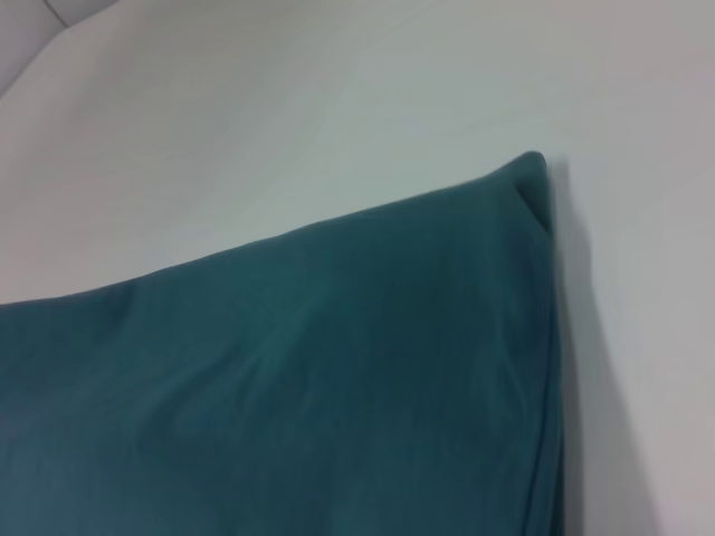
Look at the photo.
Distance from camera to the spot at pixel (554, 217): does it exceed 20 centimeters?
Yes
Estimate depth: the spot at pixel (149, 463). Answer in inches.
13.0 inches
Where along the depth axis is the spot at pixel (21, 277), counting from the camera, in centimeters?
56.2 centimeters
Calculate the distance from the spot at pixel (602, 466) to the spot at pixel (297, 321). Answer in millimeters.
168 millimeters
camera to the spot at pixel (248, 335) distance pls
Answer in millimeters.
360 millimeters
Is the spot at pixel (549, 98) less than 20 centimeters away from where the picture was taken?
No
